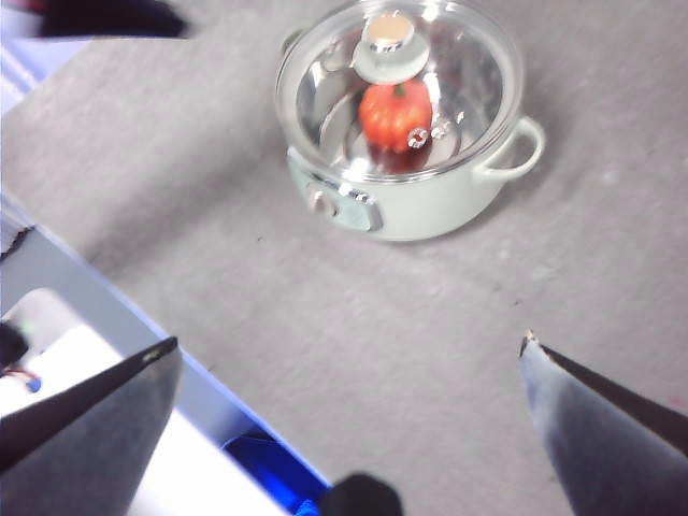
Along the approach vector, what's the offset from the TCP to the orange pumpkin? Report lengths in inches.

roughly 15.6 inches

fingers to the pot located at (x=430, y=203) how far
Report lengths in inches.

roughly 13.5 inches

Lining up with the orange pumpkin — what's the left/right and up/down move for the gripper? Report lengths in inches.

1.8 inches to the right, then 1.0 inches up

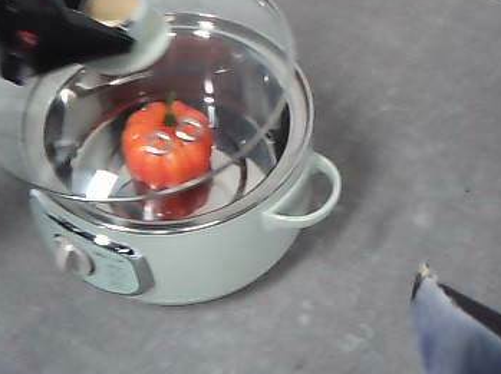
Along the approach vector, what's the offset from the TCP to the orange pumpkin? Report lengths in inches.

roughly 15.4 inches

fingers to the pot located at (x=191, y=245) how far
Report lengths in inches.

roughly 13.2 inches

